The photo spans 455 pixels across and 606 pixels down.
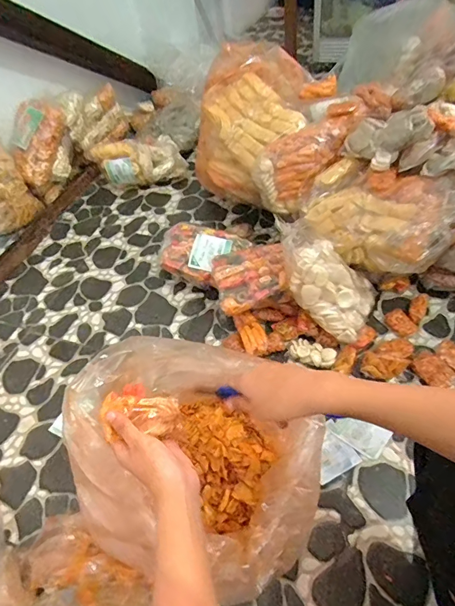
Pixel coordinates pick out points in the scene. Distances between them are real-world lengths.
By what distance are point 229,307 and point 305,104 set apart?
0.527 meters

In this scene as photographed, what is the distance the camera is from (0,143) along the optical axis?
108.4cm

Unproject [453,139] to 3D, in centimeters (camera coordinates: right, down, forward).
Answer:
(43.9, -31.7, 77.3)

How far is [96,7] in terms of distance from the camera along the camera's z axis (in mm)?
1450

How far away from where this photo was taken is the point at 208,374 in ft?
2.043

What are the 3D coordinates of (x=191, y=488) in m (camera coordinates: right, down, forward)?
(-0.035, 0.180, 0.386)

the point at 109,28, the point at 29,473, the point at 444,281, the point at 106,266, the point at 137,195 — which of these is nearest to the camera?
the point at 29,473

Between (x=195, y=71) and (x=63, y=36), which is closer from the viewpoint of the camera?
(x=63, y=36)

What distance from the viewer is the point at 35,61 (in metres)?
1.185

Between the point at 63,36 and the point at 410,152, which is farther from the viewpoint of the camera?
the point at 63,36

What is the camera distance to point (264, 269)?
34.09 inches

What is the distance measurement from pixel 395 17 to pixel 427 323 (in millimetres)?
778

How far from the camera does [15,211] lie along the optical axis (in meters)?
1.152

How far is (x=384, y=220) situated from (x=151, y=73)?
41.42 inches

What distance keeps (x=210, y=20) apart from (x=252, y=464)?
5.855 ft

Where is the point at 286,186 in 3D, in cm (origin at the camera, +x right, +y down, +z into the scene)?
(13.7, -27.0, 92.9)

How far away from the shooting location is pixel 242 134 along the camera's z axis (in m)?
0.934

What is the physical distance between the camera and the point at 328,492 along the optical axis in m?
0.682

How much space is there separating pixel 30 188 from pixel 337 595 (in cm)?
121.2

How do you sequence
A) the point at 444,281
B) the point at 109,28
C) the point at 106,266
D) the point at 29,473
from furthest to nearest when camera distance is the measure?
the point at 109,28
the point at 106,266
the point at 444,281
the point at 29,473

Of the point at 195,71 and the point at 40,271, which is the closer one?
the point at 40,271

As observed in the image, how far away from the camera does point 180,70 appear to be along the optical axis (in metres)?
1.380

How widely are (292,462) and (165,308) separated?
542 millimetres
